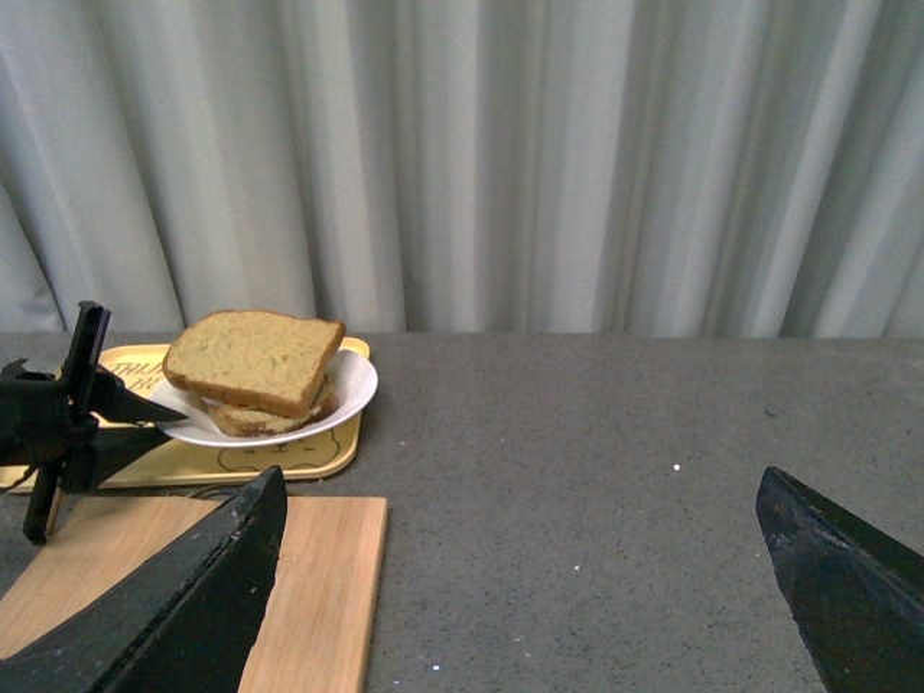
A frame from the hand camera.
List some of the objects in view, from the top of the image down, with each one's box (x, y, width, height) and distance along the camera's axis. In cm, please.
- gray curtain: [0, 0, 924, 338], 63.4 cm
- sandwich: [162, 310, 183, 127], 47.8 cm
- yellow tray: [0, 336, 370, 152], 49.2 cm
- wooden cutting board: [0, 497, 387, 196], 33.5 cm

